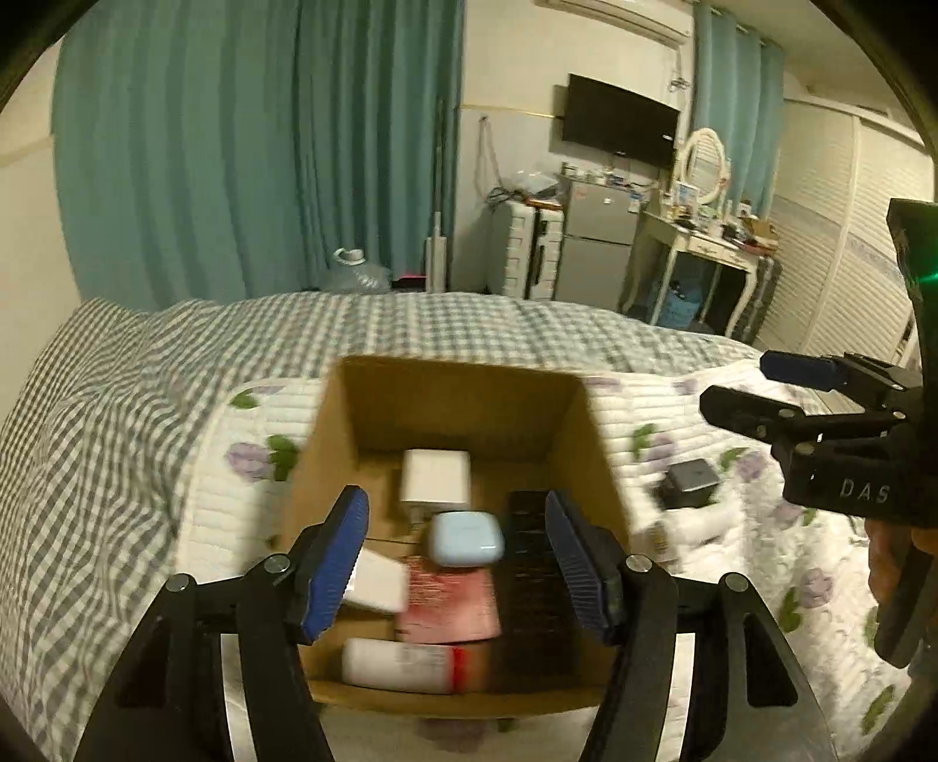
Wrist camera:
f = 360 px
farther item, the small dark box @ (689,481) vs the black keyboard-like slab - The small dark box
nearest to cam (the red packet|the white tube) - The white tube
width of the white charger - 2.2 inches
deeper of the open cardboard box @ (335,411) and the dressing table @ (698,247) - The dressing table
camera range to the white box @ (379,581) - 8.4 inches
